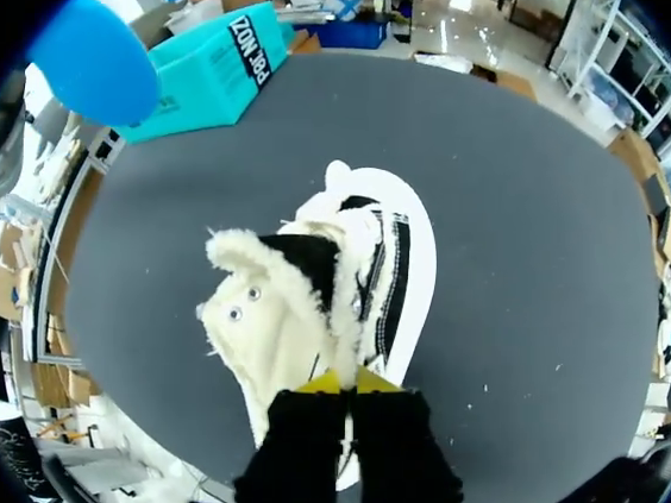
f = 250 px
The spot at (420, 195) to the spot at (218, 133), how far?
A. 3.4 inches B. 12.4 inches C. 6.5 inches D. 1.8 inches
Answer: B
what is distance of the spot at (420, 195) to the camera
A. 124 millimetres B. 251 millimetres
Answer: B
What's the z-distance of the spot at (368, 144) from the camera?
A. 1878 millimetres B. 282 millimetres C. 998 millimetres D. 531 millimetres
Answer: B
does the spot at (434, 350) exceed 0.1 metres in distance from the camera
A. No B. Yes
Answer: B
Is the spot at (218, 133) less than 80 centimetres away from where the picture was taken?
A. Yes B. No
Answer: A
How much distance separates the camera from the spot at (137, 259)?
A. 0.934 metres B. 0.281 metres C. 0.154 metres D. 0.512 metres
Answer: B
